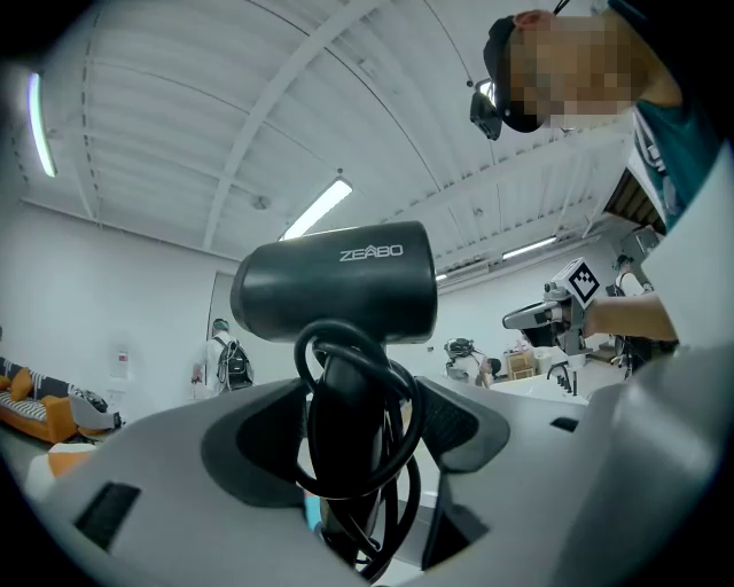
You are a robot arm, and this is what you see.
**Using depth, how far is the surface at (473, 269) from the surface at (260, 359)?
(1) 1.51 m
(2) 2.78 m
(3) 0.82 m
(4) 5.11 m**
4

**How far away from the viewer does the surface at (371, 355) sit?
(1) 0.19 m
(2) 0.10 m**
2

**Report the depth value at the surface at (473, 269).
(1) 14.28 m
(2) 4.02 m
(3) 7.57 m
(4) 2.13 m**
2

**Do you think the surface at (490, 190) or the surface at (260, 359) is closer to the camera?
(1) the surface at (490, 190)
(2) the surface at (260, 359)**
1

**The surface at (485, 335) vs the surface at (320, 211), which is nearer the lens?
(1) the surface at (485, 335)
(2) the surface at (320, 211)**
2

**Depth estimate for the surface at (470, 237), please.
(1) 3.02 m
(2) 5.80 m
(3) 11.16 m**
1

